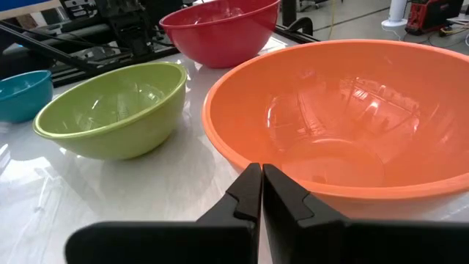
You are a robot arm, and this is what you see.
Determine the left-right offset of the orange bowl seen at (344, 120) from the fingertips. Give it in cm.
10.2 centimetres to the right
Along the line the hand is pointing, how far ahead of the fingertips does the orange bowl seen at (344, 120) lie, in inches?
5.4 inches
